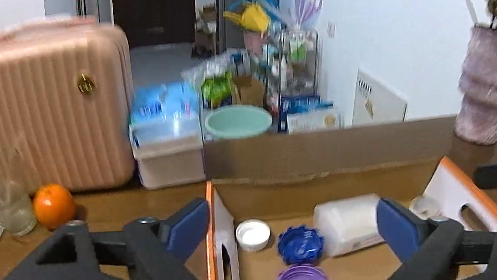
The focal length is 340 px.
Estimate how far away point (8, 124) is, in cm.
34.0
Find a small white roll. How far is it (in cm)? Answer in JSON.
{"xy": [426, 205], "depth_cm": 42.3}
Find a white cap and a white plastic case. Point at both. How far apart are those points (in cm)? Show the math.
White cap: pixel (253, 234), depth ≈ 38.0 cm
White plastic case: pixel (351, 224), depth ≈ 37.1 cm
Gap in the image plane ≈ 11.6 cm
Depth gap = 38.0 - 37.1 = 0.9 cm
Straight-line distance = √(gap in the image plane² + depth gap²) = √(11.6² + 0.9²) = 11.6 cm
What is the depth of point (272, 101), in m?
2.243
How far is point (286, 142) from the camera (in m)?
0.619
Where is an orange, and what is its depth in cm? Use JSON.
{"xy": [53, 205], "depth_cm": 34.8}
